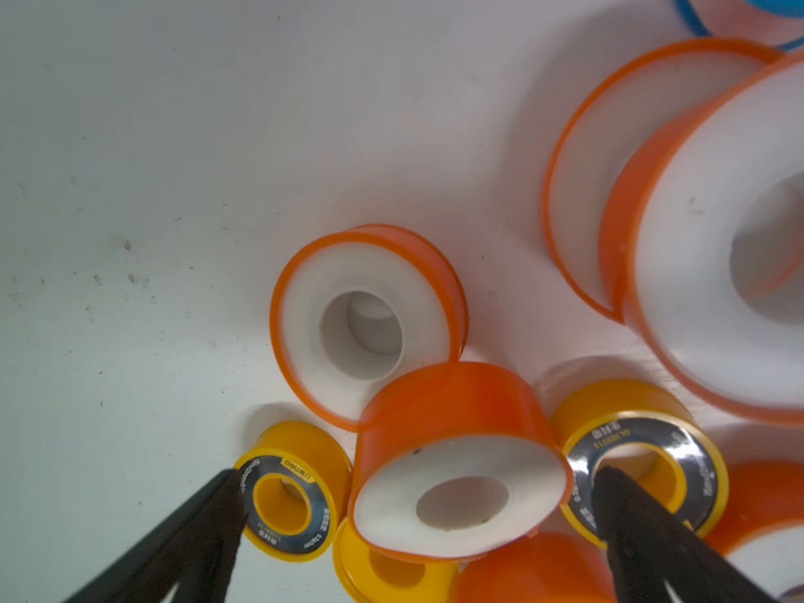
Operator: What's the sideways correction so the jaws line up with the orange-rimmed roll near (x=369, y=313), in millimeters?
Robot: left 25 millimeters
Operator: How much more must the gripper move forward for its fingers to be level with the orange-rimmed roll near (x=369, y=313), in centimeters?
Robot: 6 centimeters
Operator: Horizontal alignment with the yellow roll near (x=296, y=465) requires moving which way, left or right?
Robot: left
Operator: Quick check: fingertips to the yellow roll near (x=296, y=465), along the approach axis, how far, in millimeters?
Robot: 39 millimeters
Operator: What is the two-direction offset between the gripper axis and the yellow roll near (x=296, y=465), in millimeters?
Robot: left 56 millimeters / down 42 millimeters
